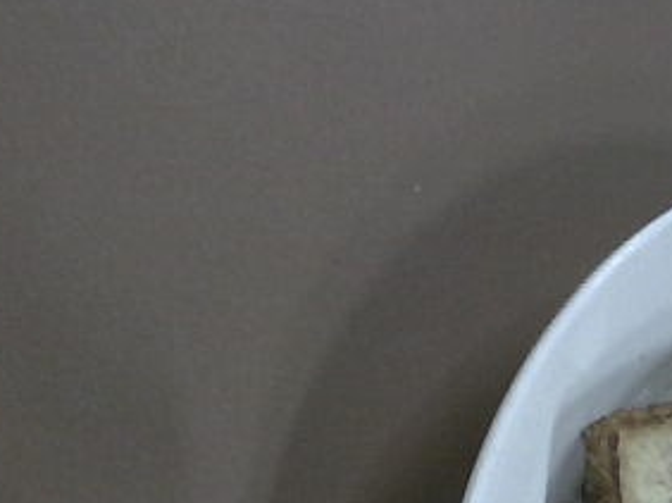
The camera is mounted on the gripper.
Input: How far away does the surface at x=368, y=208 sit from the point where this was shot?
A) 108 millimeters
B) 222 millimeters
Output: B
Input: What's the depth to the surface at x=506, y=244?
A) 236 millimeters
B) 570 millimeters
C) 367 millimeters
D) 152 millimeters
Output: A
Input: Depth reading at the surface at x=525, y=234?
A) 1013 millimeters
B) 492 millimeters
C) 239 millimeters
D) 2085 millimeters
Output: C
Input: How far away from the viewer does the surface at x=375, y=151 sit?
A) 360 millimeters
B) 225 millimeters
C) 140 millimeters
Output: B
